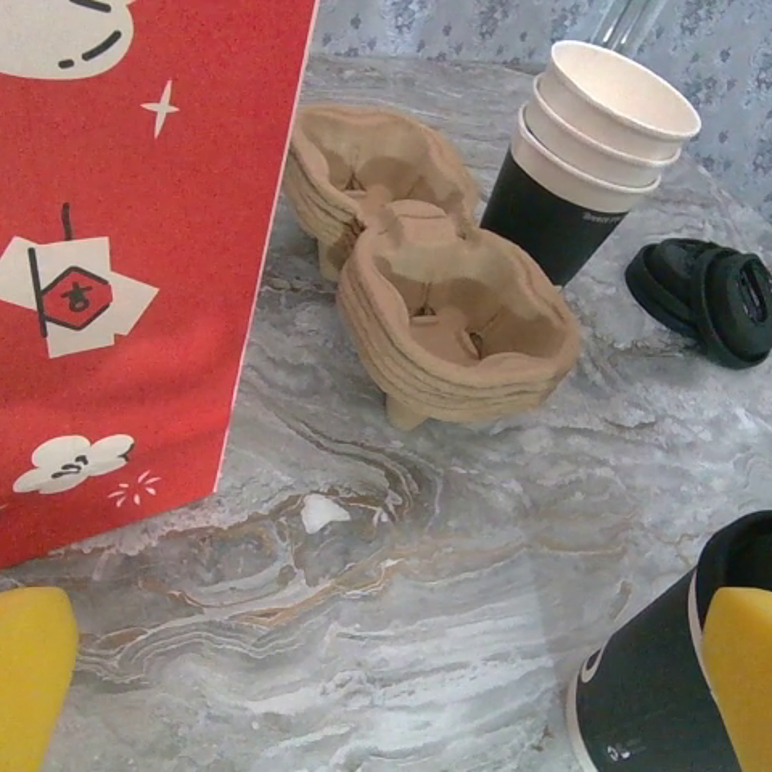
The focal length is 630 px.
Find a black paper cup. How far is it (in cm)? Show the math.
Pixel: (549, 208)
Opposite edges: (499, 172), (609, 232)
Size in the image = sqrt((609 - 499)^2 + (232 - 172)^2) = 125 px
True size: about 7.1 cm
Distance = focal length * true size / size in the image = 630 * 7.1 / 125 = 35.8 cm
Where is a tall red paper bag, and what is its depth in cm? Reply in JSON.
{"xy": [69, 160], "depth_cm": 12.7}
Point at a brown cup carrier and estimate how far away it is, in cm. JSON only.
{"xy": [356, 160], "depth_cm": 39.0}
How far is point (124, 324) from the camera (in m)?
0.167
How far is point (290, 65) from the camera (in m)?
0.136
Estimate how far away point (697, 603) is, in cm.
18.5
